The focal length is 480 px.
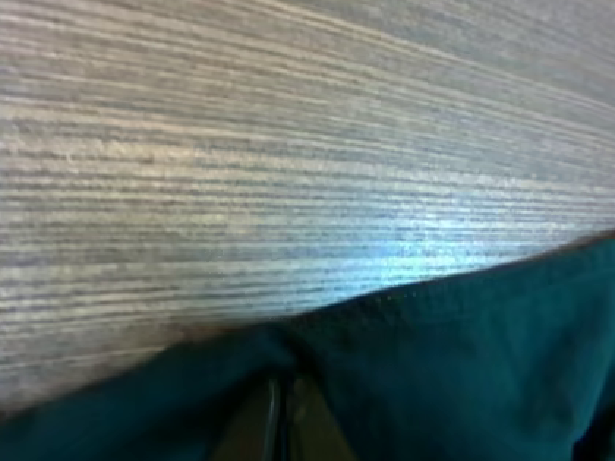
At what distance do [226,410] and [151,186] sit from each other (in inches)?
2.03

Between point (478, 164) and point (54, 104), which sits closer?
point (54, 104)

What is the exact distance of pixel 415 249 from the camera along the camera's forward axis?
14.0cm

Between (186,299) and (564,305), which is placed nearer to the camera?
(186,299)

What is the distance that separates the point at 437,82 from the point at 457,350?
84 mm

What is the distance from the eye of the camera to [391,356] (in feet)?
0.416

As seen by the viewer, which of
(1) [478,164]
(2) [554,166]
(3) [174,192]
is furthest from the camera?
(2) [554,166]

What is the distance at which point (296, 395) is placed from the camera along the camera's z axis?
8.0 cm

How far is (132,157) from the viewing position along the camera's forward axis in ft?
0.334

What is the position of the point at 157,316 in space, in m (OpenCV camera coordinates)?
(-0.032, 0.018, 0.100)

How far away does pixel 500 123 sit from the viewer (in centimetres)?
16.8

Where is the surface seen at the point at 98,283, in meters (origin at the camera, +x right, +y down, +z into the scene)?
(-0.042, 0.011, 0.095)

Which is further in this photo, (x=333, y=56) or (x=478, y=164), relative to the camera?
(x=478, y=164)

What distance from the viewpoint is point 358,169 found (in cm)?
13.3

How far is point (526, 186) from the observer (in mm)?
171

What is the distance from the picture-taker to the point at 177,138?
10.8 centimetres

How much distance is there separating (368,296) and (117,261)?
6.5 centimetres

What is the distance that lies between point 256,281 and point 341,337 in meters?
0.027

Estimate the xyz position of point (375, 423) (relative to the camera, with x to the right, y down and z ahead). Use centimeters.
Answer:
(1.7, 4.9, 12.3)

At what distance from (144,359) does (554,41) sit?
0.195 metres

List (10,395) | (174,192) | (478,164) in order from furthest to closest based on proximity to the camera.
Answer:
(478,164) > (174,192) > (10,395)

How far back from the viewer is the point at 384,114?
0.463 ft
